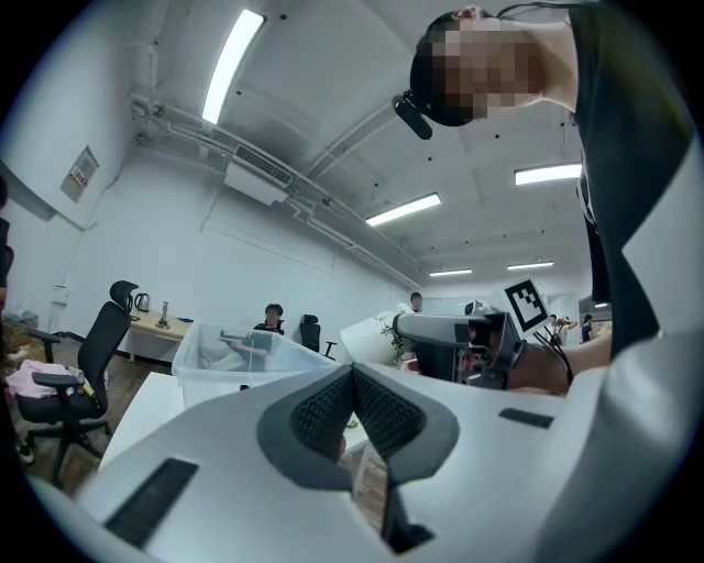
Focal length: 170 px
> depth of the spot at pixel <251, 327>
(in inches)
About 95.9 in
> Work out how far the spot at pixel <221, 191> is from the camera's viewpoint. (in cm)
About 210.8 cm
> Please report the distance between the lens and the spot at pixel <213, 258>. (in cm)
About 208.4 cm
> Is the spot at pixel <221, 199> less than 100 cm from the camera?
Nope
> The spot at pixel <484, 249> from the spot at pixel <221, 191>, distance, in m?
About 6.517 m
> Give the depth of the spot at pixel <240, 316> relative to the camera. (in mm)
About 2328 mm
